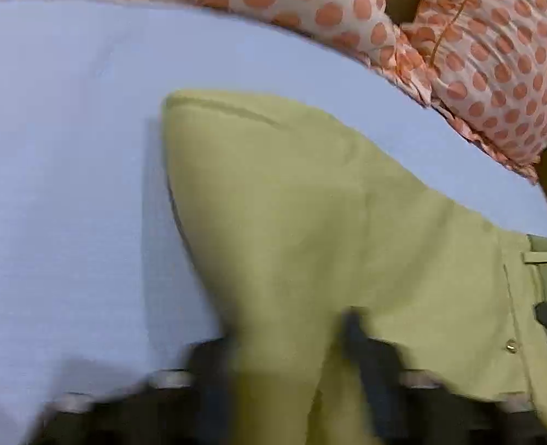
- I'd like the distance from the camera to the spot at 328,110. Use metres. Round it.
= 0.25
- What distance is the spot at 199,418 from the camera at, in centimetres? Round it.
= 7
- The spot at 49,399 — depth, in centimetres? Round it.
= 8
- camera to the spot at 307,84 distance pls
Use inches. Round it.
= 10
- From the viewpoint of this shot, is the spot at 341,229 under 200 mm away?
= yes
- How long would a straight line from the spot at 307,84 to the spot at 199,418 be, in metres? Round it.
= 0.24
